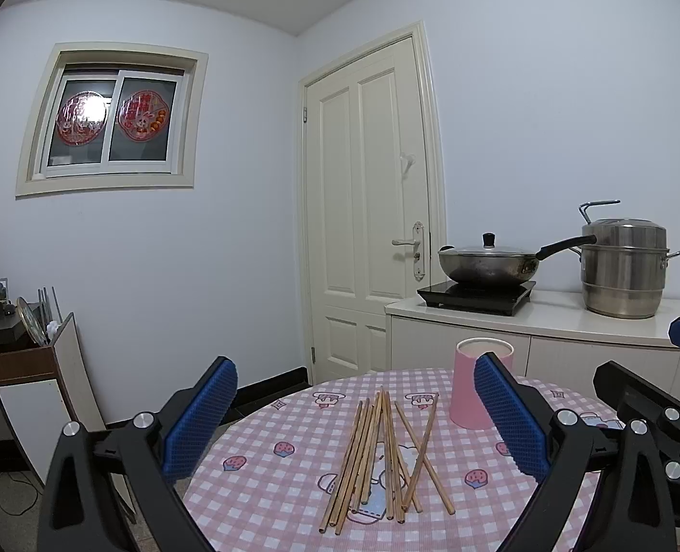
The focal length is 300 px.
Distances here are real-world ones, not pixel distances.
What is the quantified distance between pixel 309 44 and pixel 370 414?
223.7cm

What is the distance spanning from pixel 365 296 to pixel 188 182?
3.647 ft

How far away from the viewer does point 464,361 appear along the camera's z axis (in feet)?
1.10

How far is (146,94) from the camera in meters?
1.17

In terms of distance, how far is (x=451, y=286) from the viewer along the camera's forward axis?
812 millimetres

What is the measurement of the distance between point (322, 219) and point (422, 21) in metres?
1.25

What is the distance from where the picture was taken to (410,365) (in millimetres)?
759

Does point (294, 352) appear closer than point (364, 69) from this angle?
No

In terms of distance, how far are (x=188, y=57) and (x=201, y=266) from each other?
1231mm

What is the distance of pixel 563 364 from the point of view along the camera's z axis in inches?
18.60

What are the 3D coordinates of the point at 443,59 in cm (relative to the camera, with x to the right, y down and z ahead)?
(45.2, -98.0, 102.6)

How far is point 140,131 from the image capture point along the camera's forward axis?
1.20 m

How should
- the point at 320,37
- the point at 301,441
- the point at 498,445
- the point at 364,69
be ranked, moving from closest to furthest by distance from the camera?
the point at 498,445, the point at 301,441, the point at 364,69, the point at 320,37

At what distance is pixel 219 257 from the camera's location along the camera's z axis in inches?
59.98

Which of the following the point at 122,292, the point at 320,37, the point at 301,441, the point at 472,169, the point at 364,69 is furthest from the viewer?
the point at 320,37

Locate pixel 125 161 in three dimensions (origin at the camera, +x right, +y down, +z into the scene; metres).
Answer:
(-1.129, -0.586, 1.171)

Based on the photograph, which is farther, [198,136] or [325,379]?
[325,379]

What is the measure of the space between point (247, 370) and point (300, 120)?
158.9cm

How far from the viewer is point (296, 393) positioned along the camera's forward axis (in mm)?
473

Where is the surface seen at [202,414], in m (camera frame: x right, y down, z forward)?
(-0.045, 0.045, 0.081)

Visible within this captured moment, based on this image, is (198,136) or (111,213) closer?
(111,213)

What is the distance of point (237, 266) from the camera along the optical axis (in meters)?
1.60

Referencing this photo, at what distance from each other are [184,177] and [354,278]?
105.7cm
